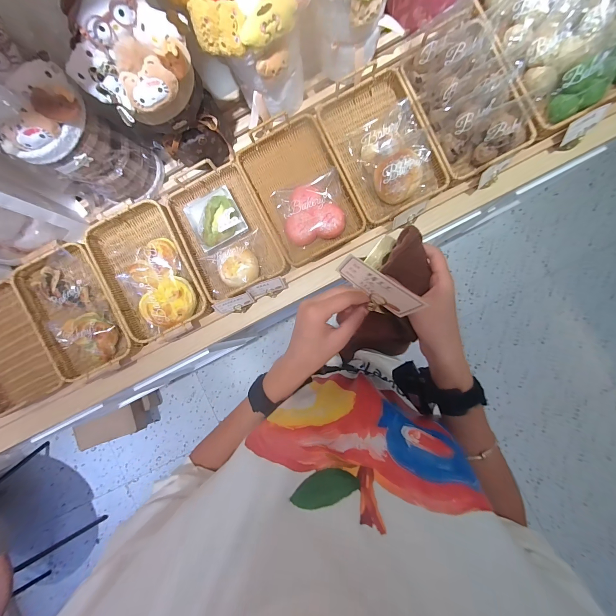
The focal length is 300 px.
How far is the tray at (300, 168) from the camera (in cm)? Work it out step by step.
Opposite edges: (273, 128), (335, 250)
True size ≈ 31.6 cm
Apparent size = √((335 − 273)² + (250 − 128)²) = 137 px
Depth = focal length × true size ÷ apparent size = 300 × 31.6 ÷ 137 = 69.2 cm
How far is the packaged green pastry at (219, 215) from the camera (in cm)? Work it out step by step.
Opposite edges: (199, 197), (223, 246)
True size ≈ 12.8 cm
Apparent size = √((223 − 199)² + (246 − 197)²) = 55 px
Depth = focal length × true size ÷ apparent size = 300 × 12.8 ÷ 55 = 69.8 cm
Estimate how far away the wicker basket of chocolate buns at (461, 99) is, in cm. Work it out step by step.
Opposite edges: (438, 25), (498, 159)
True size ≈ 31.5 cm
Apparent size = √((498 − 438)² + (159 − 25)²) = 147 px
Depth = focal length × true size ÷ apparent size = 300 × 31.5 ÷ 147 = 64.3 cm
